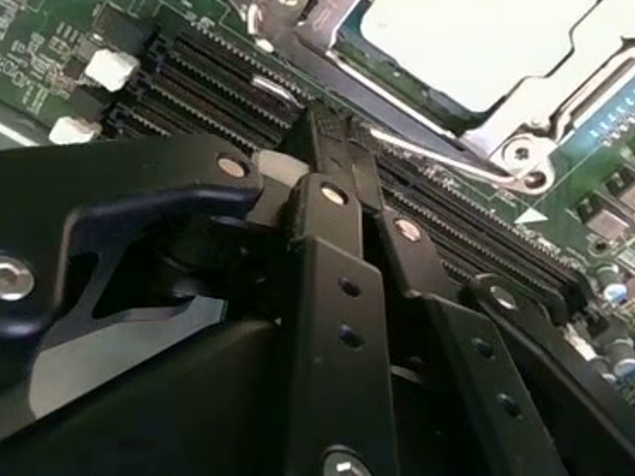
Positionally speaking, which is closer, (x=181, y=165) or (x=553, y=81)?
(x=181, y=165)

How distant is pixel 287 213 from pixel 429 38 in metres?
0.060

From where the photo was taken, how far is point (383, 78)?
16.3cm

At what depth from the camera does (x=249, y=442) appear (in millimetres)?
72

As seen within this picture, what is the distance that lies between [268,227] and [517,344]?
0.044 m

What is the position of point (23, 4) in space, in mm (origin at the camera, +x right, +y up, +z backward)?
(-69, 55, -153)

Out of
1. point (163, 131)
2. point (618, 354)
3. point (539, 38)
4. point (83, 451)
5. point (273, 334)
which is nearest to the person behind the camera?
point (83, 451)

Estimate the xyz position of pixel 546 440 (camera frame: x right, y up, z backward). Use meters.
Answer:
(0.027, -0.024, -0.085)

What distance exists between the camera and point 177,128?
0.169 m

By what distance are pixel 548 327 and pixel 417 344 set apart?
0.099 feet

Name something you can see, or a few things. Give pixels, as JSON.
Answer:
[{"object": "thin wire locking lever", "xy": [423, 150]}]

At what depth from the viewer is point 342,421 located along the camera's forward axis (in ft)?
0.232

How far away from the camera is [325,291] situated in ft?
0.294

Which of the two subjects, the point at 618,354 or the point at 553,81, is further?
the point at 618,354

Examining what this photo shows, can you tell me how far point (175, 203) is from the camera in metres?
0.098

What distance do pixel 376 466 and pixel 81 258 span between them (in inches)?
1.92

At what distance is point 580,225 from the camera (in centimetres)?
19.1

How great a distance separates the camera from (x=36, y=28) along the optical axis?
0.513ft
